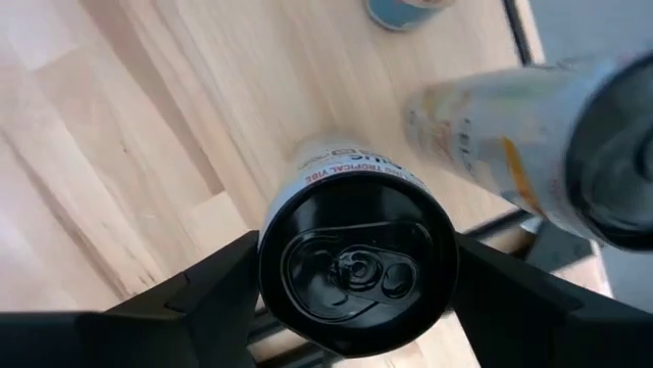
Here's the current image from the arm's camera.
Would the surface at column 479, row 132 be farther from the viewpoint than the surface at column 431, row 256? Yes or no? yes
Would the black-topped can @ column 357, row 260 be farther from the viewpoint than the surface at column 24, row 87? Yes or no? no
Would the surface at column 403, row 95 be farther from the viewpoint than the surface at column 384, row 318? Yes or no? yes
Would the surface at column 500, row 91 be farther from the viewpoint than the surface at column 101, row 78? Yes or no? no
